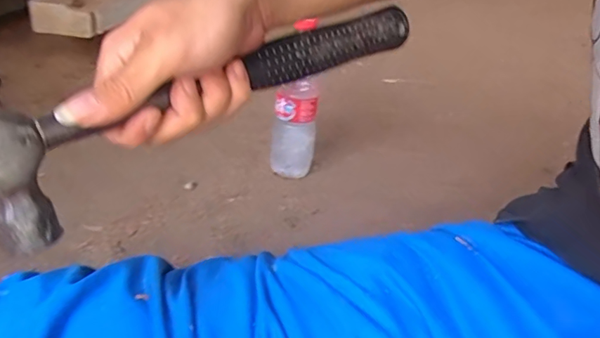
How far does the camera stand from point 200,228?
0.60 m

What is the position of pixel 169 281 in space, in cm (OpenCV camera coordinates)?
(-9.1, 7.8, 33.7)

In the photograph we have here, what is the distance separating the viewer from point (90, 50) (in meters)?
1.03

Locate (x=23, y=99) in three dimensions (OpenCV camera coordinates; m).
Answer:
(-0.477, -0.120, 0.818)

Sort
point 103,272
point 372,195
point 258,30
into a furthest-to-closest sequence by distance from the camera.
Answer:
point 372,195 > point 103,272 > point 258,30

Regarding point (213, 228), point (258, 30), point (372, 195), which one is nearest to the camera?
point (258, 30)

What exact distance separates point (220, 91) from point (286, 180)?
0.45 m

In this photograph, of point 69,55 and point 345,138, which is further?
point 69,55

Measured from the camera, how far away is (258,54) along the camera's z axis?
30.4 centimetres

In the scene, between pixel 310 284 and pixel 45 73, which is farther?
pixel 45 73

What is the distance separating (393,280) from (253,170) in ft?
1.34

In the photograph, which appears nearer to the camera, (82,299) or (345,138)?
(82,299)

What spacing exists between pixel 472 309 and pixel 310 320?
0.11 meters

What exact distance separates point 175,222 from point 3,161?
402 mm

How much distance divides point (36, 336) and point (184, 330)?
0.296 ft

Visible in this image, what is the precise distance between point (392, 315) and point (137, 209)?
1.338 ft

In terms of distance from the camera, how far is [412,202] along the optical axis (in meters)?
0.70

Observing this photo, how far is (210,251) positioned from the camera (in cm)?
57.3

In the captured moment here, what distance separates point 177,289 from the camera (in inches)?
12.97

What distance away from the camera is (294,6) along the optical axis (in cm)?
32.3

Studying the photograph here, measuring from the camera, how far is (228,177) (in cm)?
70.8

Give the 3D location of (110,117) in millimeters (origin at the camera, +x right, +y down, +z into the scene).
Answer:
(-98, -27, 249)

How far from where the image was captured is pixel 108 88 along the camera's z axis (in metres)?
0.25
